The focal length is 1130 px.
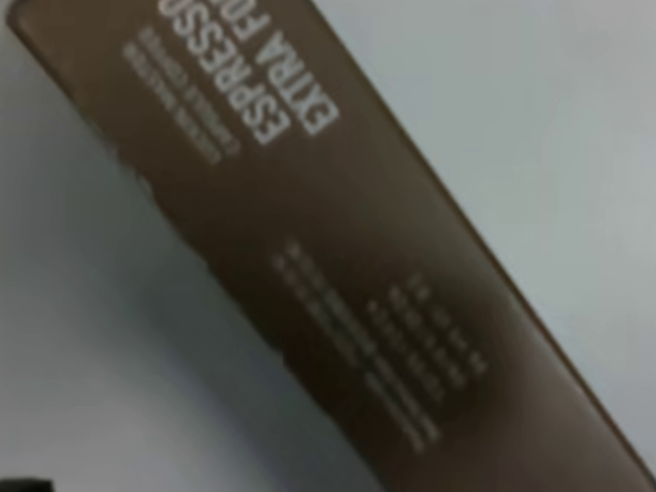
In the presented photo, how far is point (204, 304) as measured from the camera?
8.37 inches

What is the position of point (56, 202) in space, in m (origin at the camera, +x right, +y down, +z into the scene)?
(-0.048, -0.008, 0.206)

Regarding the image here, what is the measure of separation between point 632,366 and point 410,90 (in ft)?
0.242

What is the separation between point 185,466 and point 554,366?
89mm

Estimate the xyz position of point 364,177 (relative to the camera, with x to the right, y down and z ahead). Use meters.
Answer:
(0.005, -0.009, 0.144)

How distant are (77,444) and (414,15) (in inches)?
3.99

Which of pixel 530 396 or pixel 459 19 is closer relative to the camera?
pixel 530 396

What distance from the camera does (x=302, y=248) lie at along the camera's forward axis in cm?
14.6

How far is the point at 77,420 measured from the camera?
21.1cm

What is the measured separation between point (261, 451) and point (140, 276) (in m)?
0.041

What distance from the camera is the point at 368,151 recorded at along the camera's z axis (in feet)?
0.470

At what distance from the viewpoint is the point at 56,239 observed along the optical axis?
207mm

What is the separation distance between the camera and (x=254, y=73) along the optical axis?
140mm

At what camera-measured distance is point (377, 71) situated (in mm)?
214

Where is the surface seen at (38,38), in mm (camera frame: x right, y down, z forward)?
(-34, -25, 138)

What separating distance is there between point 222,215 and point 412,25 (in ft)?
0.279

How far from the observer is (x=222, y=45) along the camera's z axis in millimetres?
139

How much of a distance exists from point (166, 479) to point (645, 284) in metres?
0.103

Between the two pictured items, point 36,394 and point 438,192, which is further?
point 36,394

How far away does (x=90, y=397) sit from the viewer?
211 mm

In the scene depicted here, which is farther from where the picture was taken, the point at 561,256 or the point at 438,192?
the point at 561,256
